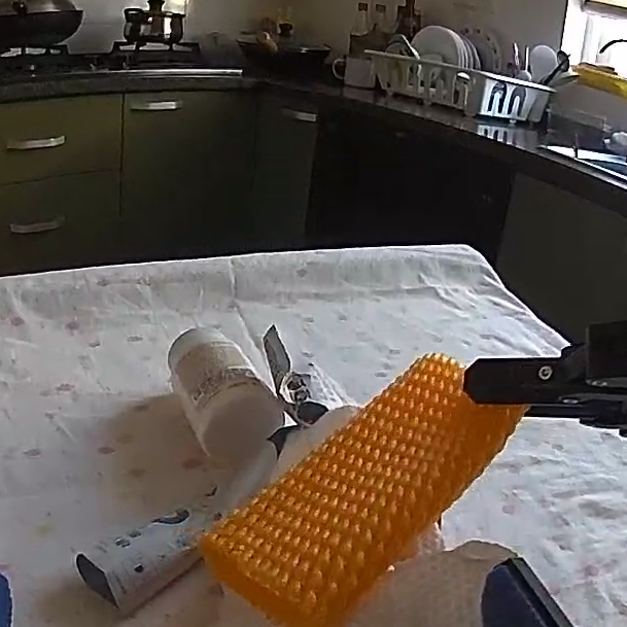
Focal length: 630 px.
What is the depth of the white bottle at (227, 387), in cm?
32.6
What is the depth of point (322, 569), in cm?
19.5
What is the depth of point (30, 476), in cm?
31.8
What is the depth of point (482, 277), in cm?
58.7
